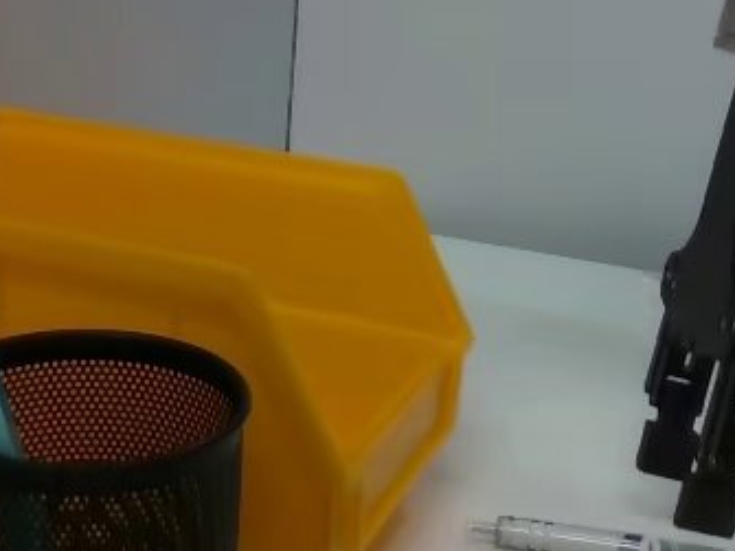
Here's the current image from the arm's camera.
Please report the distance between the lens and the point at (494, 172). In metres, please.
It's roughly 0.87 m from the lens.
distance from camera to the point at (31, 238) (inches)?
16 in, roughly.
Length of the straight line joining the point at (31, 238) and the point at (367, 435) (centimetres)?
Just about 12 cm.
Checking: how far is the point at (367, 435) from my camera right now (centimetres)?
About 42 cm.
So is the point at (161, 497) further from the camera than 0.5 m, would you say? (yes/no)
No
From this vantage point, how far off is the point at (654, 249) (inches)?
The camera is 34 in from the point at (654, 249).
